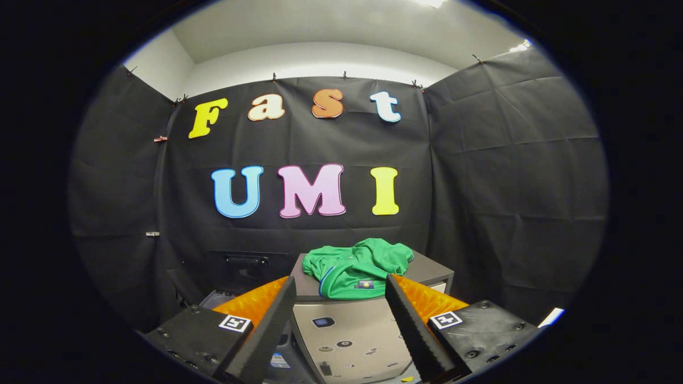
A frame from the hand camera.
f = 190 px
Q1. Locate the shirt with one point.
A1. (356,267)

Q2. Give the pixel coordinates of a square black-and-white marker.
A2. (236,323)

